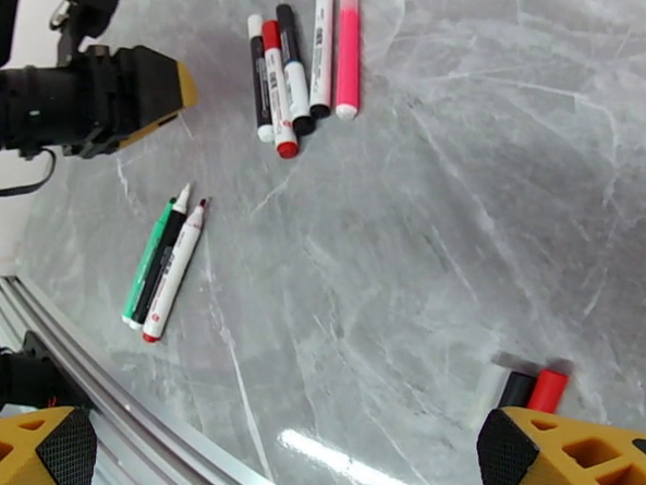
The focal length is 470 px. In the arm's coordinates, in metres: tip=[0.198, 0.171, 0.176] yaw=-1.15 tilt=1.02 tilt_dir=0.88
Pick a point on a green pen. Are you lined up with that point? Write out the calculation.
Green pen: pixel (161, 222)
Going straight down, the gripper lands at: (474, 401)
Error right in the picture ~ -0.252 m
Error up in the picture ~ 0.159 m
Picture right, in the arm's axes = (cos(yaw), sin(yaw)) = (cos(-1.15), sin(-1.15)) = (0.408, -0.913)
Picture up, in the arm's axes = (-sin(yaw), cos(yaw)) = (0.913, 0.408)
Move = error right * picture right + error up * picture up = -0.252 * (0.408, -0.913) + 0.159 * (0.913, 0.408) = (0.042, 0.295) m
New position = tip + move = (0.198, 0.171) + (0.042, 0.295) = (0.240, 0.466) m
Length of the move = sqrt(0.042**2 + 0.295**2) = 0.298 m
Lined up (within 0.02 m)? 0.298 >= 0.02, so no
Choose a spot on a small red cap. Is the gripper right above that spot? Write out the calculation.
Small red cap: pixel (289, 149)
Going straight down, the gripper lands at: (474, 401)
Error right in the picture ~ -0.112 m
Error up in the picture ~ 0.184 m
Picture right, in the arm's axes = (cos(yaw), sin(yaw)) = (cos(-1.15), sin(-1.15)) = (0.408, -0.913)
Picture up, in the arm's axes = (-sin(yaw), cos(yaw)) = (0.913, 0.408)
Move = error right * picture right + error up * picture up = -0.112 * (0.408, -0.913) + 0.184 * (0.913, 0.408) = (0.122, 0.177) m
New position = tip + move = (0.198, 0.171) + (0.122, 0.177) = (0.320, 0.348) m
Length of the move = sqrt(0.122**2 + 0.177**2) = 0.215 m
Lined up (within 0.02 m)? 0.215 >= 0.02, so no
